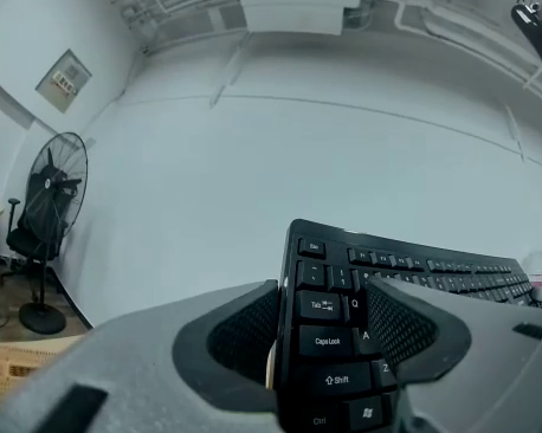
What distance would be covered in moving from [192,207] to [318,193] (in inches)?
31.08

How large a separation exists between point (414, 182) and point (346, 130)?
1.826 ft

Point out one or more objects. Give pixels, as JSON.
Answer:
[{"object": "keyboard", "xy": [437, 271]}, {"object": "standing fan", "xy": [47, 200]}]

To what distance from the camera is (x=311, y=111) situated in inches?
42.01

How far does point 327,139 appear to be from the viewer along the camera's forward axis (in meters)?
1.015

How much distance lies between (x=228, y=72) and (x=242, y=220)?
1.275 metres

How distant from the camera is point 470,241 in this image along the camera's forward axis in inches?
24.98

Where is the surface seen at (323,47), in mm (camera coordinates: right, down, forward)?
(374, -1446, 1087)

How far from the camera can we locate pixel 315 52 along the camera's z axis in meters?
1.105

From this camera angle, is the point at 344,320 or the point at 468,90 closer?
the point at 344,320

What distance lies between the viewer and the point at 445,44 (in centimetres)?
76.6

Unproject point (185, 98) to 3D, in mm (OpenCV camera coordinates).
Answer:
(-802, -985, 1355)

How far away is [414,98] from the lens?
892mm

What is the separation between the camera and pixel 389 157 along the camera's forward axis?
90.3cm

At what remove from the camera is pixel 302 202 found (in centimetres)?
99.0

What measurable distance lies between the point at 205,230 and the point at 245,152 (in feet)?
1.777

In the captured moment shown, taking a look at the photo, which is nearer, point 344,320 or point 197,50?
point 344,320

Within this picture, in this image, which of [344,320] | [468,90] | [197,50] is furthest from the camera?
[197,50]
